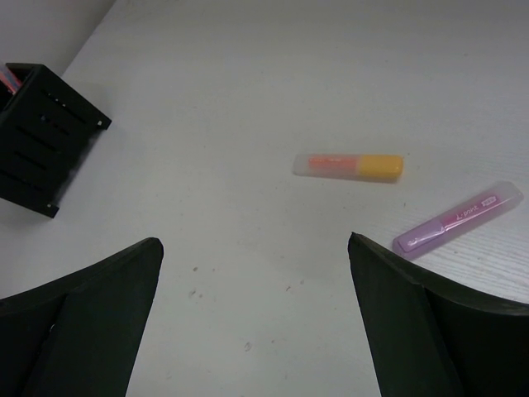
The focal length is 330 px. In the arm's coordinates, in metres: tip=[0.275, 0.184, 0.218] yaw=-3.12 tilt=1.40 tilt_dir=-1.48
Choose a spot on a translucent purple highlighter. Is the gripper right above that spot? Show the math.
Translucent purple highlighter: pixel (458, 219)
Spot straight below the gripper: (332, 315)
Gap right in the picture ≈ 0.124 m
Gap up in the picture ≈ 0.070 m
Picture right, in the arm's axes = (cos(yaw), sin(yaw)) = (cos(-3.12), sin(-3.12)) = (-1.000, -0.022)
Picture up, in the arm's axes = (-sin(yaw), cos(yaw)) = (0.022, -1.000)
Move = gap right × picture right + gap up × picture up = 0.124 × (-1.000, -0.022) + 0.070 × (0.022, -1.000) = (-0.122, -0.073) m
Target = tip + move = (0.275, 0.184) + (-0.122, -0.073) = (0.153, 0.111) m
Distance to move = √((-0.122)² + (-0.073)²) = 0.142 m
Lined up (within 0.02 m)? 0.142 ≥ 0.02, so no
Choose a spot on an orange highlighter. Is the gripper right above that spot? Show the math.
Orange highlighter: pixel (350, 165)
Spot straight below the gripper: (332, 315)
Gap right in the picture ≈ 0.038 m
Gap up in the picture ≈ 0.146 m
Picture right, in the arm's axes = (cos(yaw), sin(yaw)) = (cos(-3.12), sin(-3.12)) = (-1.000, -0.022)
Picture up, in the arm's axes = (-sin(yaw), cos(yaw)) = (0.022, -1.000)
Move = gap right × picture right + gap up × picture up = 0.038 × (-1.000, -0.022) + 0.146 × (0.022, -1.000) = (-0.035, -0.147) m
Target = tip + move = (0.275, 0.184) + (-0.035, -0.147) = (0.240, 0.037) m
Distance to move = √((-0.035)² + (-0.147)²) = 0.151 m
Lined up (within 0.02 m)? 0.151 ≥ 0.02, so no
